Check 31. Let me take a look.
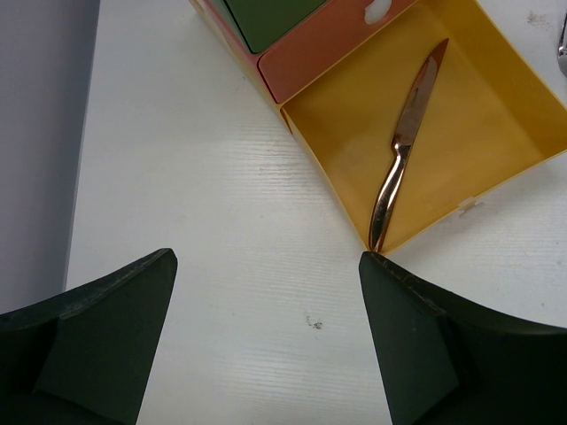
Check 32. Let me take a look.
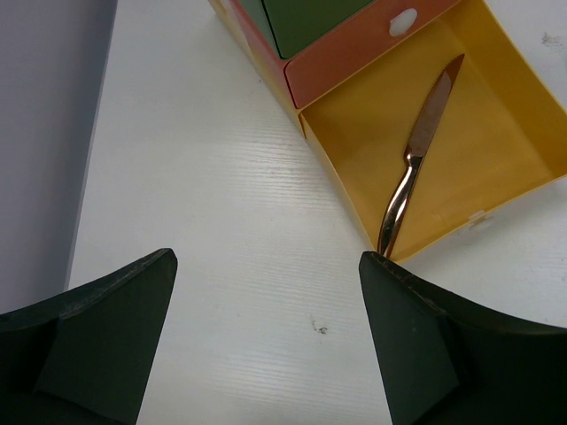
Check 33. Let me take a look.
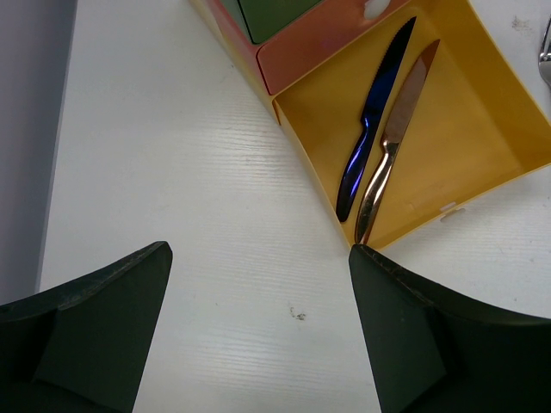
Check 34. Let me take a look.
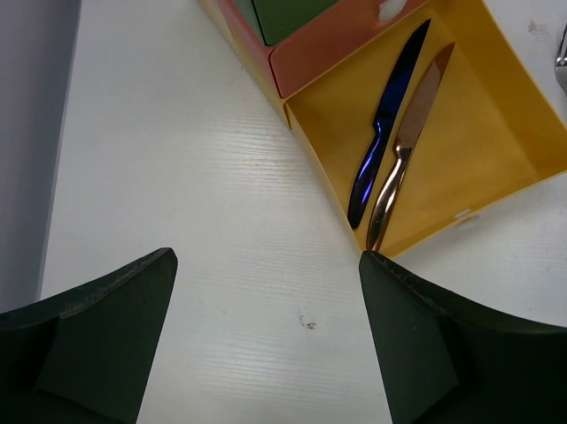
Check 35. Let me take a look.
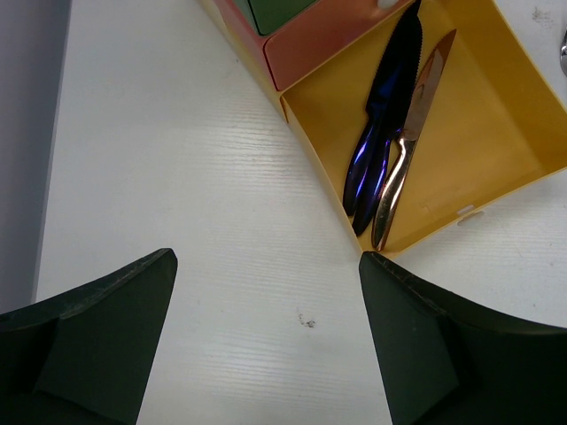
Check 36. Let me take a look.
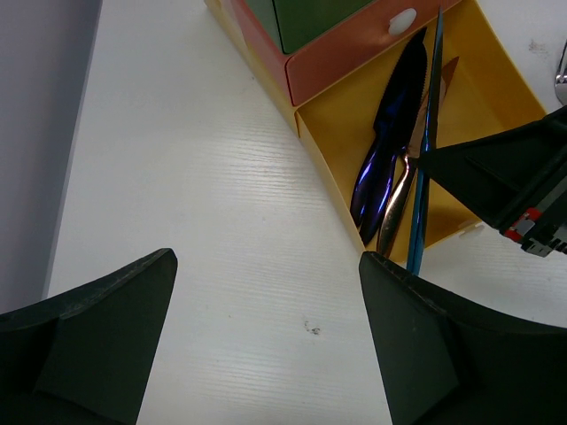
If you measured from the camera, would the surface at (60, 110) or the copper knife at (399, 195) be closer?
copper knife at (399, 195)

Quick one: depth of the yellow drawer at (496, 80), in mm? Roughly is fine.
312

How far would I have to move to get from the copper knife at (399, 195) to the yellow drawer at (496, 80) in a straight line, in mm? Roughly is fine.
134

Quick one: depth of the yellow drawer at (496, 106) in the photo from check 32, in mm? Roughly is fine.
331

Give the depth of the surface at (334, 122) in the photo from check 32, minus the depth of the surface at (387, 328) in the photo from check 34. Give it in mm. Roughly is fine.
242

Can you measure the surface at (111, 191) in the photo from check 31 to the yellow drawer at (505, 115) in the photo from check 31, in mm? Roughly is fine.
414

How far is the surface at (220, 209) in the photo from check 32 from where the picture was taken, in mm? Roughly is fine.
369

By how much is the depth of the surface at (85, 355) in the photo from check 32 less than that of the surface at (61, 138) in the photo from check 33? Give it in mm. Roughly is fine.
299

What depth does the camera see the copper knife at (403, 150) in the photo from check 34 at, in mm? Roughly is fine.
328

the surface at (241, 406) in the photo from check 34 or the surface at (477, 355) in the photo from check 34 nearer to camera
surface at (477, 355) in the photo from check 34

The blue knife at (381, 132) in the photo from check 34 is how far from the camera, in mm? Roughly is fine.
331

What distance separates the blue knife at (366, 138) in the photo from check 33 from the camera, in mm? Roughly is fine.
330

